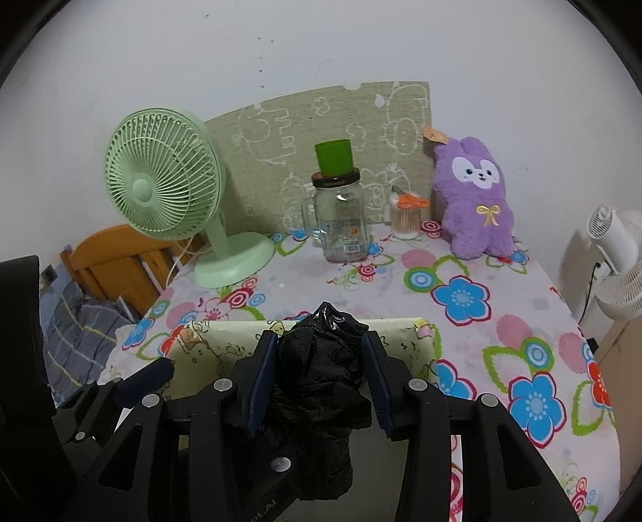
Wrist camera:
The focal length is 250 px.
nearer item, the point at (216, 404) vs the crumpled black plastic bag located at (321, 374) ... The point at (216, 404)
the point at (401, 121) distance from viewpoint ... 0.366 meters
camera depth of the point at (147, 244) ... 0.575 meters
the point at (503, 338) depth estimate ... 0.217 meters
the point at (393, 301)/the point at (285, 378) farther from lens ... The point at (393, 301)
the point at (393, 152) z distance from camera ... 0.405 meters
spatial distance the point at (503, 338) to the crumpled black plastic bag located at (321, 374) ... 0.243 meters
